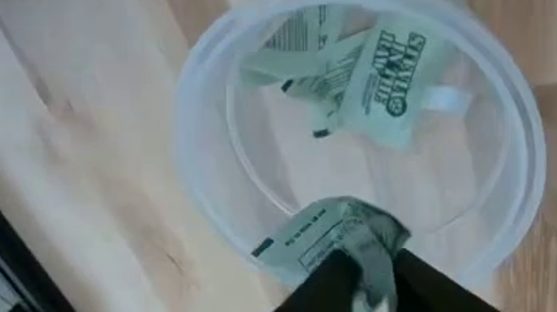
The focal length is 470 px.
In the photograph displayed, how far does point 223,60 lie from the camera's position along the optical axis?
0.133 m

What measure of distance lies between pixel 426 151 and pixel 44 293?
1.024 feet

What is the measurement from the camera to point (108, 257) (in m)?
0.343

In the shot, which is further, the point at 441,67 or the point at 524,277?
the point at 524,277

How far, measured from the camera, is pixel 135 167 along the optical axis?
0.938 feet

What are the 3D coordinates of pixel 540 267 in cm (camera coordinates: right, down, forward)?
(13.7, 5.8, 22.9)

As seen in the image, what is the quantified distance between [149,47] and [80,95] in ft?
0.190

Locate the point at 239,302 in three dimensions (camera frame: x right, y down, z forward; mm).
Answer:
(-26, 101, 323)

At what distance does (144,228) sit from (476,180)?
20.7cm

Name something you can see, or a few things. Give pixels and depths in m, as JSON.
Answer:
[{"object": "crumpled sachet", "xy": [330, 237], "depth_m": 0.108}]

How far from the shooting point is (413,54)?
0.183 meters

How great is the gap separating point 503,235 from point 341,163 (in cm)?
11.5

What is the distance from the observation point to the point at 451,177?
8.67 inches

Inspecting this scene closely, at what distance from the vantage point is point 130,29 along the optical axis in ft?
0.780

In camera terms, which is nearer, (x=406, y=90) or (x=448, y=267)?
(x=406, y=90)

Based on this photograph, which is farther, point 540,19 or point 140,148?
point 140,148

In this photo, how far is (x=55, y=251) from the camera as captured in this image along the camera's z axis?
35.9 centimetres

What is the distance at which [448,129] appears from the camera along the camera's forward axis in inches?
8.20
